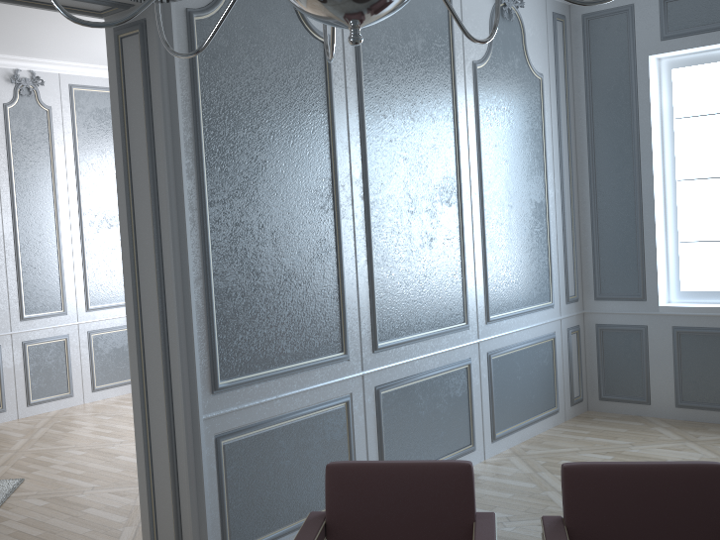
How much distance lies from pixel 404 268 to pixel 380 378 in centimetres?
55

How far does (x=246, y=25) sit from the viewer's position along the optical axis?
11.4ft

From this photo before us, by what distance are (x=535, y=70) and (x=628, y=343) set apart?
183cm

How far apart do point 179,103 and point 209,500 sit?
148cm

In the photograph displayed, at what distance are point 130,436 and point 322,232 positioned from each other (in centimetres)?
277

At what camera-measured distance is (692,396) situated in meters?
5.48

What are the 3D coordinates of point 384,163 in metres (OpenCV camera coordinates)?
(0.12, -0.50, 4.17)

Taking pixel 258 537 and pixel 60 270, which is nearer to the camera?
pixel 258 537

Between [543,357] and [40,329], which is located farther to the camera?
[40,329]

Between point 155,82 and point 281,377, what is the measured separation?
1279 mm

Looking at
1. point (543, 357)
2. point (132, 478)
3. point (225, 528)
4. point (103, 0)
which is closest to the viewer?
point (103, 0)

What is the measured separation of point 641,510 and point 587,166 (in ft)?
11.8

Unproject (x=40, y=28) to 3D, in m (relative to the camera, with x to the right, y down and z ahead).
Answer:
(-2.11, -1.59, 5.69)

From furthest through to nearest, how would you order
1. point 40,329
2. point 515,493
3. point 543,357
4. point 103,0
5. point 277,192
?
1. point 40,329
2. point 543,357
3. point 515,493
4. point 277,192
5. point 103,0

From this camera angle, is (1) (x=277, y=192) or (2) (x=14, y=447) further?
(2) (x=14, y=447)

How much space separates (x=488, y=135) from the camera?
16.2 feet

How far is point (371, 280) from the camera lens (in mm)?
4073

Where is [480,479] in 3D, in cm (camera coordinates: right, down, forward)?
(62, 107, 453)

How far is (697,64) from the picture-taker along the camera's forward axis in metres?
5.46

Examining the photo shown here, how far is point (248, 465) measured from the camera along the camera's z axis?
3.45m

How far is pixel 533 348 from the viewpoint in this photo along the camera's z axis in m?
5.32

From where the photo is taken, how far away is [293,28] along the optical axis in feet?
12.1

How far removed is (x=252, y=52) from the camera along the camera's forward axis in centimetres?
349
